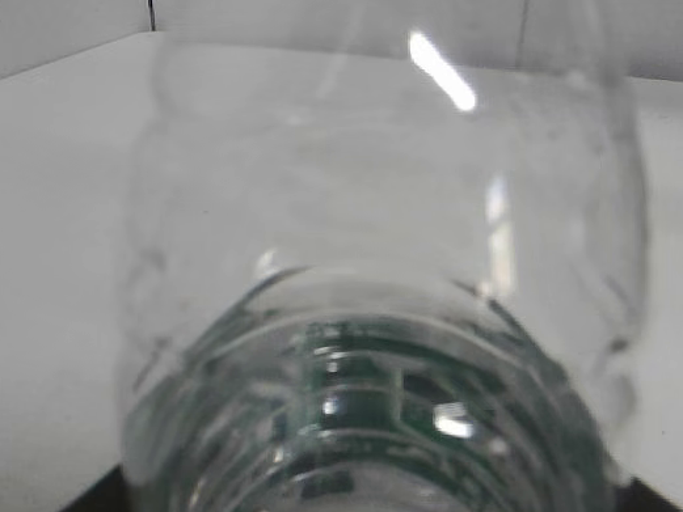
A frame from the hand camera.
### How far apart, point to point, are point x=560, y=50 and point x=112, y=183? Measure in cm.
41.5

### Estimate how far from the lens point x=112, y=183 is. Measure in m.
0.363

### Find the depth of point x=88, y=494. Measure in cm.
8.6

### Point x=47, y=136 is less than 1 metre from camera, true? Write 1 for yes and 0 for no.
1

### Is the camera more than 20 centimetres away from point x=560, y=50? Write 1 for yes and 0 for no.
1

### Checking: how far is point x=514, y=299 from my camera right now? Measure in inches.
12.4

